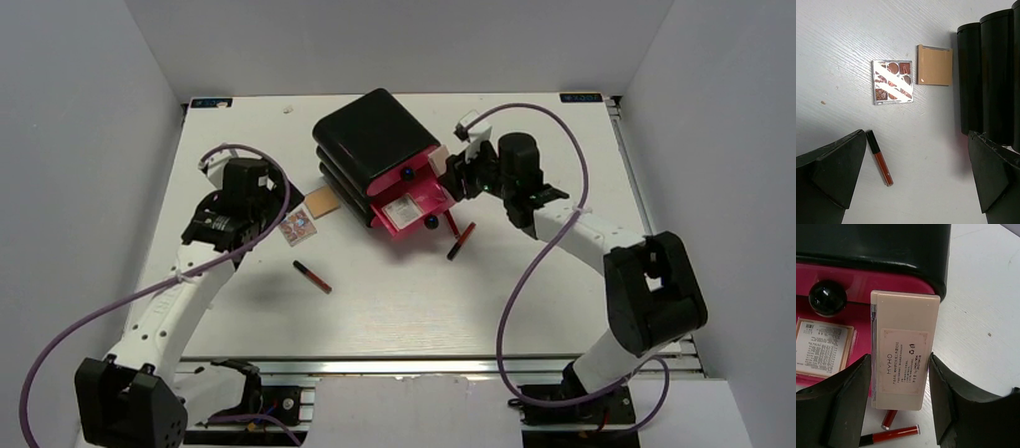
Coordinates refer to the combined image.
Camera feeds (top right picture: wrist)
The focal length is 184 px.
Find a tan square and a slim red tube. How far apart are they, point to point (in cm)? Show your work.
Tan square: at (934, 65), depth ≈ 32.7 cm
Slim red tube: at (879, 158), depth ≈ 30.2 cm
Difference in the image plane ≈ 18.5 cm
Depth difference = 32.7 - 30.2 = 2.5 cm
Straight-line distance = sqrt(difference in the image plane^2 + depth difference^2) = sqrt(18.5^2 + 2.5^2) = 18.7 cm
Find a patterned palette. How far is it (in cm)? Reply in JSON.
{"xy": [892, 81], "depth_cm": 30.3}
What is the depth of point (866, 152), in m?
0.301
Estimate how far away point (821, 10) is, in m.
0.253
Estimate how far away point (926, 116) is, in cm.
33.9
